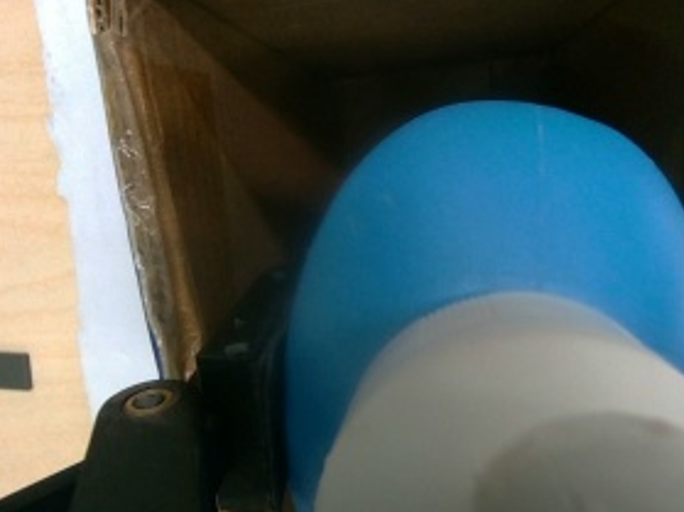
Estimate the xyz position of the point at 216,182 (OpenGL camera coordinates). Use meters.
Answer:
(-0.018, 0.011, -0.084)

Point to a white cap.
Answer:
[552,459]

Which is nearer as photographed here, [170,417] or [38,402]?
[170,417]

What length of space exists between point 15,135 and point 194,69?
0.251 m

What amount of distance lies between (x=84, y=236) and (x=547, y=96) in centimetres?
22.8

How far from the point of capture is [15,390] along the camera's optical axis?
1.033ft

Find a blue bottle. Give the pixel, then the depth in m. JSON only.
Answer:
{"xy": [503, 241], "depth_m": 0.066}

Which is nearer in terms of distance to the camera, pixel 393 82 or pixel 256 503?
pixel 256 503

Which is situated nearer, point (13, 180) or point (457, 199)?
point (457, 199)

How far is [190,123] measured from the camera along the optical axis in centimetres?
9.4

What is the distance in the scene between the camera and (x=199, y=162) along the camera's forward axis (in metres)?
0.089

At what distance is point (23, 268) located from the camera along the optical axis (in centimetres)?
29.9

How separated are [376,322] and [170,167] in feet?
0.135

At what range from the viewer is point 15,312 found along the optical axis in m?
0.305

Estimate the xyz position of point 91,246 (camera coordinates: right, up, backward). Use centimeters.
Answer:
(-12.1, 0.5, -27.8)

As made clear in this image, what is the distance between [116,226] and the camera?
0.274m

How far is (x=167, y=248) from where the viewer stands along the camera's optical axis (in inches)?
2.74

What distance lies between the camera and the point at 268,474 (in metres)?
0.076

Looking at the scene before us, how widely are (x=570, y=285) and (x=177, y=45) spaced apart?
0.212 feet
